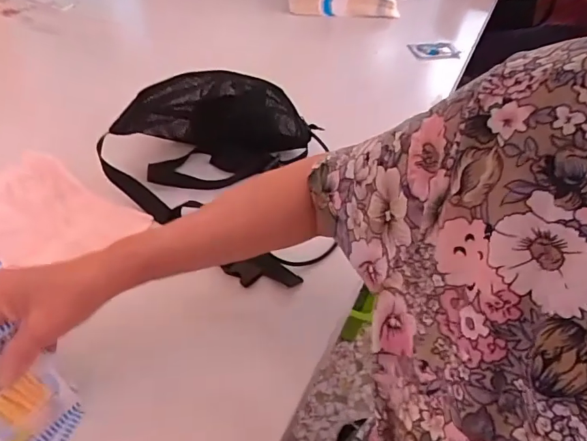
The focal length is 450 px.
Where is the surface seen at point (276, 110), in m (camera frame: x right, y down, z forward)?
(-0.025, -0.162, 0.664)

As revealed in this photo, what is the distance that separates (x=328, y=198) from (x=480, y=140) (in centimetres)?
15.0

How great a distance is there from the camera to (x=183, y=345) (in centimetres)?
47.0

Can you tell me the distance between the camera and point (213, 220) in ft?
1.311

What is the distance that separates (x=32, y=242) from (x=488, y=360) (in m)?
0.511

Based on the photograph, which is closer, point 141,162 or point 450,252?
point 450,252

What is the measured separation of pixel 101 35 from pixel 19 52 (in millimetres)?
192

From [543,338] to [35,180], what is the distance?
57.6cm

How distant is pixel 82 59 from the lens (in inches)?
44.63

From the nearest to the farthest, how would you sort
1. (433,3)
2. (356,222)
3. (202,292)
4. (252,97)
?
1. (356,222)
2. (202,292)
3. (252,97)
4. (433,3)

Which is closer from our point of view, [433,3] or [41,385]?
[41,385]

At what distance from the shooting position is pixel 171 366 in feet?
1.516

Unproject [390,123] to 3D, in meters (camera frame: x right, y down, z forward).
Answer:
(0.349, -0.348, 1.618)

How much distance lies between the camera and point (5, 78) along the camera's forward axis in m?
1.078

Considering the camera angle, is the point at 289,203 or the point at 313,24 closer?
the point at 289,203

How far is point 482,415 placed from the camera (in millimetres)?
234

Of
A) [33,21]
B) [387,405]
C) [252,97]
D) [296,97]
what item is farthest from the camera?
[296,97]

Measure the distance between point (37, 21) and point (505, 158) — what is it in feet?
3.832

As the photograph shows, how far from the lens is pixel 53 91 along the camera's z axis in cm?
114.0

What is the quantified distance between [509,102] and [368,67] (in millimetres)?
1197

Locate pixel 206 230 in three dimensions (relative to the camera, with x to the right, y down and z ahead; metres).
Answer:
(-0.077, 0.009, 0.397)

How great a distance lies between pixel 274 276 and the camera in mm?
514

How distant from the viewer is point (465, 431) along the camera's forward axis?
9.31 inches
